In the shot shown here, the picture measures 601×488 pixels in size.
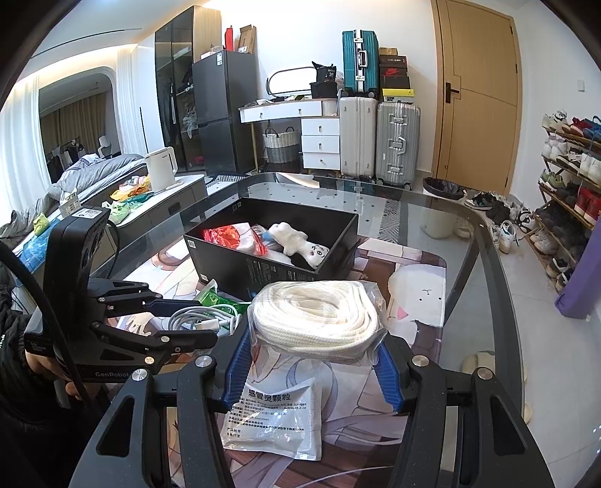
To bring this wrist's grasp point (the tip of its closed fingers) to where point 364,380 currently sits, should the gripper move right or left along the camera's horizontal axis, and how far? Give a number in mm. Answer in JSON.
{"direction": "right", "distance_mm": 43}

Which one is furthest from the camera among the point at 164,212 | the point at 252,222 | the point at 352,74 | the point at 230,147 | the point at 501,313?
the point at 230,147

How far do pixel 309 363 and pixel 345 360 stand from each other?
0.356ft

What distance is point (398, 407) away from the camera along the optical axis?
2.43 inches

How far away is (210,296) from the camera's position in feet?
0.778

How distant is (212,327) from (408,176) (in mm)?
1849

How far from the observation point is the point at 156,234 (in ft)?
1.351

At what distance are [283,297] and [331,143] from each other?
191.3 centimetres

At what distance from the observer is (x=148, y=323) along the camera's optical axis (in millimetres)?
220

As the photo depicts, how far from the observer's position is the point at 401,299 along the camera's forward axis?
0.809 ft

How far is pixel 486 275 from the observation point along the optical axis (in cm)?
27.7

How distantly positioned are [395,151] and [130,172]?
84.42 inches

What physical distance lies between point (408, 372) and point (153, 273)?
360mm

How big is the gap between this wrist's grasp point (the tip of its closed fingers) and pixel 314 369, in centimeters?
8.1

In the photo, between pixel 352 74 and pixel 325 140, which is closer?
pixel 352 74

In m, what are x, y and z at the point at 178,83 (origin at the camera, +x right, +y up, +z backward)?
(-1.558, 2.062, -1.743)

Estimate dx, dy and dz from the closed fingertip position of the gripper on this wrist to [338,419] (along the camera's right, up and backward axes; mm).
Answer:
(20, -86, -17)

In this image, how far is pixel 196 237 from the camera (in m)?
0.253

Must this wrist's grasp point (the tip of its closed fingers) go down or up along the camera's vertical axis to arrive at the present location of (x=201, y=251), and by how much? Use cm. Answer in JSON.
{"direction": "up", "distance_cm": 4.6}

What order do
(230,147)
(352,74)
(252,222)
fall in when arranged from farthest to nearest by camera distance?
(230,147), (352,74), (252,222)

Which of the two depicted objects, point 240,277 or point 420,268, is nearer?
point 240,277

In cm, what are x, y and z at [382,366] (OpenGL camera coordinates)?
(2.8, -4.3, -8.3)

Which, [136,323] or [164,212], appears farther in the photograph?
[164,212]

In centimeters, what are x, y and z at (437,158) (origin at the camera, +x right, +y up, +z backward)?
(121.7, 98.6, -183.2)

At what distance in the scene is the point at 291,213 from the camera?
0.968ft

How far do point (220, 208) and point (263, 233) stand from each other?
9.98 inches

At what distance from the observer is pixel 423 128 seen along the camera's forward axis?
1.722m
